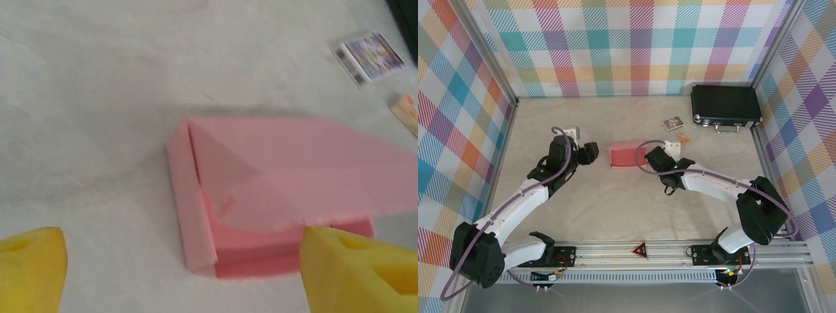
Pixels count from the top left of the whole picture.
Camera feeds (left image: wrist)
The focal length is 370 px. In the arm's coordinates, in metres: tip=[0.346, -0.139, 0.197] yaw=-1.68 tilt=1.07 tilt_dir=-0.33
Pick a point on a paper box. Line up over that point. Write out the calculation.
Paper box: at (277, 183)
Spot straight below the gripper: (78, 305)
Error right in the picture ≈ 0.075 m
Error up in the picture ≈ 0.047 m
Picture right, in the arm's axes = (cos(yaw), sin(yaw)) = (cos(-1.68), sin(-1.68)) = (-0.109, -0.994)
Picture up, in the arm's axes = (-sin(yaw), cos(yaw)) = (0.994, -0.109)
Move = error right × picture right + error up × picture up = 0.075 × (-0.109, -0.994) + 0.047 × (0.994, -0.109) = (0.039, -0.080) m
Target = tip + move = (0.346, -0.139) + (0.039, -0.080) = (0.385, -0.219) m
Length of the move = √(0.039² + (-0.080)²) = 0.089 m
Lined up already (within 0.02 m)? 0.089 ≥ 0.02, so no
